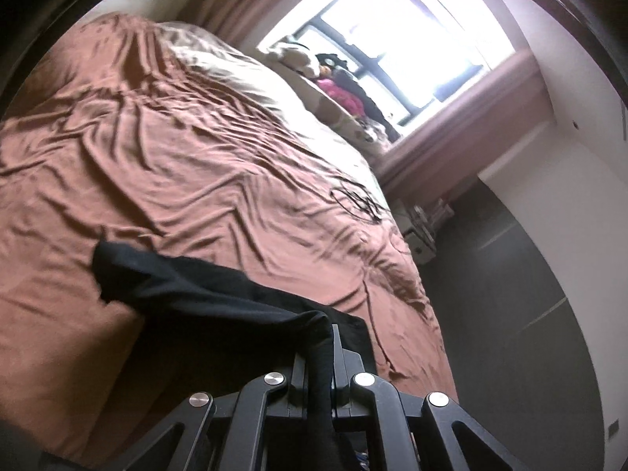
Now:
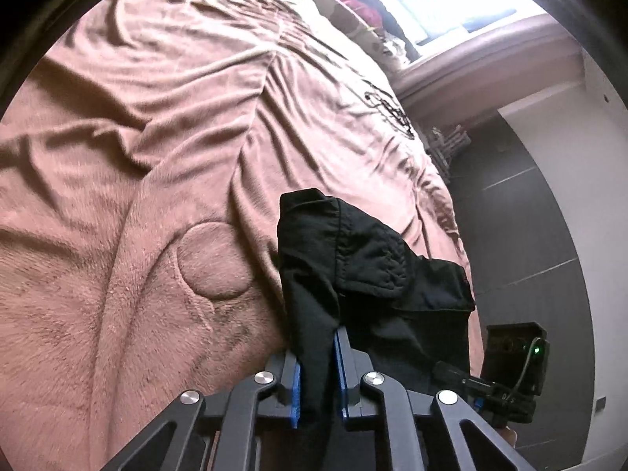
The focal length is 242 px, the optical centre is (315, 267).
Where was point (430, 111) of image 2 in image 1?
[412, 190]
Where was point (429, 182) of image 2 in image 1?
[385, 261]
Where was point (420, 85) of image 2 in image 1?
[400, 167]
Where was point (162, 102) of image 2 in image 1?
[173, 221]
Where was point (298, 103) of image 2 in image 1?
[259, 213]
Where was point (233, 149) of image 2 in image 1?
[209, 250]
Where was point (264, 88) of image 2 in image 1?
[235, 205]
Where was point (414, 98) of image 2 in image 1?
[396, 181]
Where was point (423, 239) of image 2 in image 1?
[367, 307]
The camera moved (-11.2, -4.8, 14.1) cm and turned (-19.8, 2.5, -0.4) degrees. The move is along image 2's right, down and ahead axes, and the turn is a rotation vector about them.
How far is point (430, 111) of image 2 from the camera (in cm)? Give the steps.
Match in image 1: (412, 190)
Lens distortion: too large to triangulate
Depth by eye ≈ 124.8 cm
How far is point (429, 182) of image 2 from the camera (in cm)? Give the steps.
Match in image 1: (385, 261)
Lens distortion: too large to triangulate
Depth by eye ≈ 56.4 cm
